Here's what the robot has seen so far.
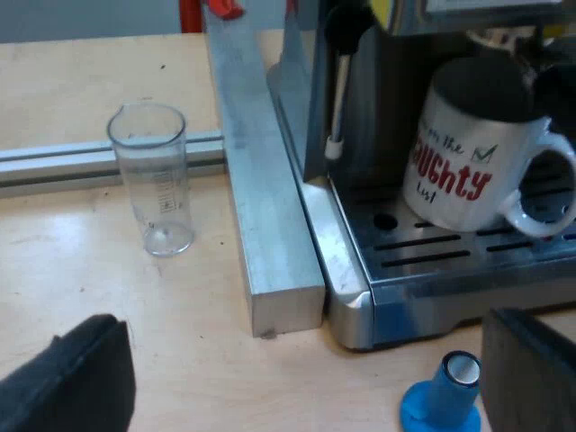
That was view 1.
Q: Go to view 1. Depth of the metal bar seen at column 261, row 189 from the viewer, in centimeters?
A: 43 cm
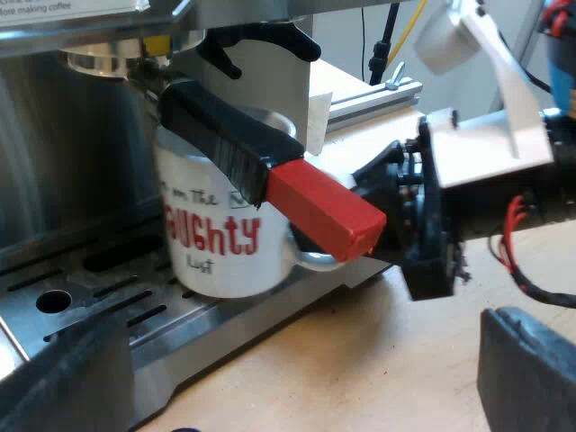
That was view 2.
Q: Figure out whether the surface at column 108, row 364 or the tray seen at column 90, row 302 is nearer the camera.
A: the surface at column 108, row 364
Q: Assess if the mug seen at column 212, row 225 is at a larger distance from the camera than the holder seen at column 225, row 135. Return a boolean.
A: true
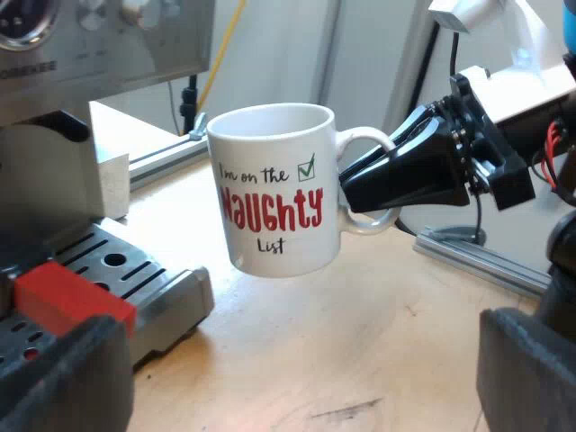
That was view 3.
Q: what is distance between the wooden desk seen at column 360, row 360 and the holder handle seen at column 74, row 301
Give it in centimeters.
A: 33 cm
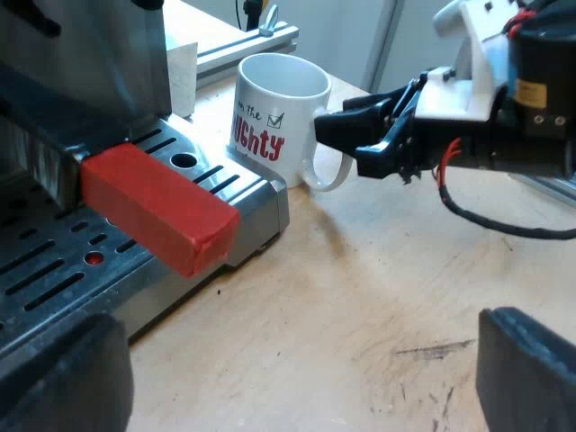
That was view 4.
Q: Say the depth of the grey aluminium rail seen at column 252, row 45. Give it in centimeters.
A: 66 cm
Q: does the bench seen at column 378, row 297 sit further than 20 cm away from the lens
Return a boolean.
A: true
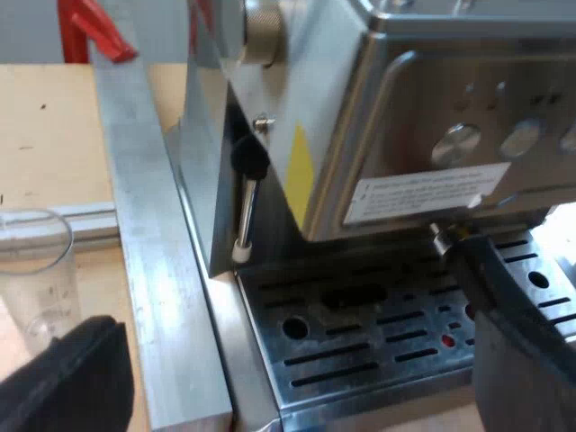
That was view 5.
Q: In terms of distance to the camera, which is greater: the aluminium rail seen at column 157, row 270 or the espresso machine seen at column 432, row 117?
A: the aluminium rail
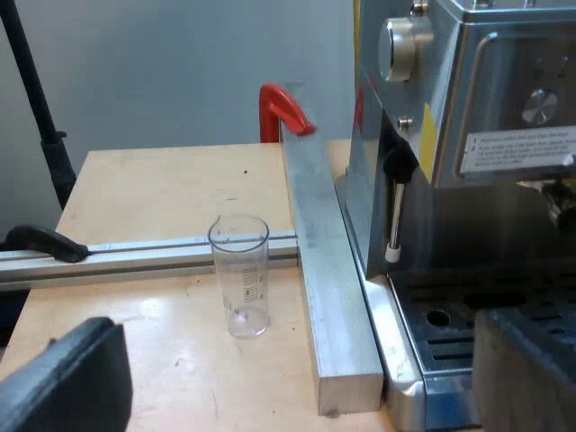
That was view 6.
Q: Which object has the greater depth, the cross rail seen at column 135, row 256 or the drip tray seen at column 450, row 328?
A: the cross rail
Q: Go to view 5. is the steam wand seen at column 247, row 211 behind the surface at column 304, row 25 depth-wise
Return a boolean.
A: true
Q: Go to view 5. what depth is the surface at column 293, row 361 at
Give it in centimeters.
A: 37 cm
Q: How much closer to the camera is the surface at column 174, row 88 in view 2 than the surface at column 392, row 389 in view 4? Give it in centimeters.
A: 11 cm
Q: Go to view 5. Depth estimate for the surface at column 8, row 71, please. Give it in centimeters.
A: 60 cm
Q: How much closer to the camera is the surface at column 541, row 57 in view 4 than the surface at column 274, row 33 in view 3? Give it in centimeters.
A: 114 cm
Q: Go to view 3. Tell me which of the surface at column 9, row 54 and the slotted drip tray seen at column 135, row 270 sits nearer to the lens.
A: the surface at column 9, row 54
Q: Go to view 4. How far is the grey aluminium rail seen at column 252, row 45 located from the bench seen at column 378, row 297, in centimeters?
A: 38 cm
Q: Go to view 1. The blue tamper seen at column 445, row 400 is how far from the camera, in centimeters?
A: 32 cm
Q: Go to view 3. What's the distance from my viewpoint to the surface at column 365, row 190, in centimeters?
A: 34 cm
